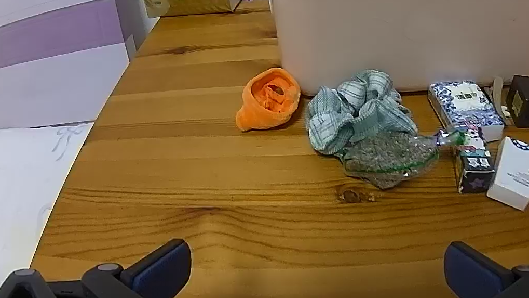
(1) Jaw opening for the orange cloth at (x=273, y=93)?
Solution: 0.046 meters or so.
(2) how far is it the beige plastic bin at (x=423, y=7) to the orange cloth at (x=273, y=93)
Solution: About 0.147 meters apart.
